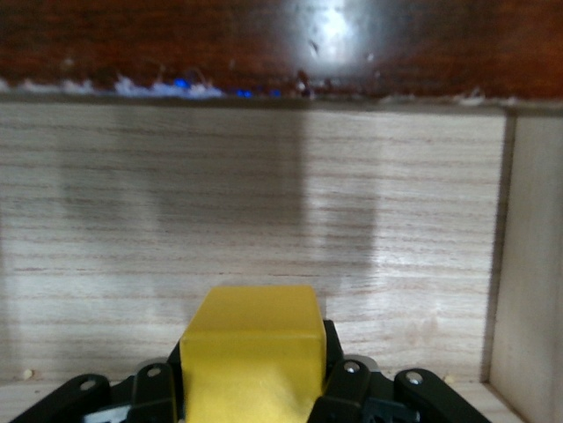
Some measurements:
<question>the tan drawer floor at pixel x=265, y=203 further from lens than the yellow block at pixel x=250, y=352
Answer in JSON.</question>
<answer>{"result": true}</answer>
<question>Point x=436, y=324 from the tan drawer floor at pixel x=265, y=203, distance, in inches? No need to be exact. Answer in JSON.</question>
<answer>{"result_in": 4}</answer>
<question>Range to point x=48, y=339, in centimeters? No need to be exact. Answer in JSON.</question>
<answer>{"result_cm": 16}</answer>
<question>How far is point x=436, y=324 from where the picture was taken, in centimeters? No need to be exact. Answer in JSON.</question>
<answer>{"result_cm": 17}</answer>
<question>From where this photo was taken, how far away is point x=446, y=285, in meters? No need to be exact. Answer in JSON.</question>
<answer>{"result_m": 0.16}</answer>
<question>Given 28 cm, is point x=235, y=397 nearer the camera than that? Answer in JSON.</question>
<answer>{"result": true}</answer>
